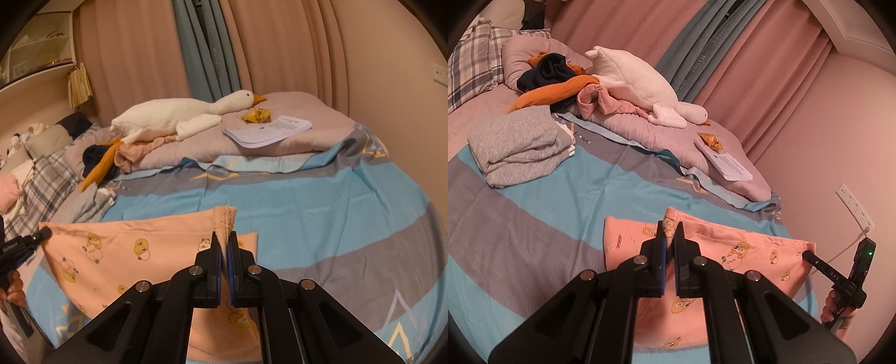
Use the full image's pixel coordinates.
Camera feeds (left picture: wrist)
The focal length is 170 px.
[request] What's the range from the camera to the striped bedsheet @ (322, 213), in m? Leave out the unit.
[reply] 0.329
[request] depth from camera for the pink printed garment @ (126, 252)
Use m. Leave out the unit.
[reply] 0.159
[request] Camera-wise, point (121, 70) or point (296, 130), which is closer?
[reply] point (296, 130)
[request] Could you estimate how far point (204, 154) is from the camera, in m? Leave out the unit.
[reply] 0.588
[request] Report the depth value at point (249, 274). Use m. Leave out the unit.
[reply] 0.075
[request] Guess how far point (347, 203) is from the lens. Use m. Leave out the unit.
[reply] 0.323
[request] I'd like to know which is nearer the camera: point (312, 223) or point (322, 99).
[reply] point (312, 223)
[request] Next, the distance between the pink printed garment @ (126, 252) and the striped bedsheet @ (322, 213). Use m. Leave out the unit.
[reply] 0.362
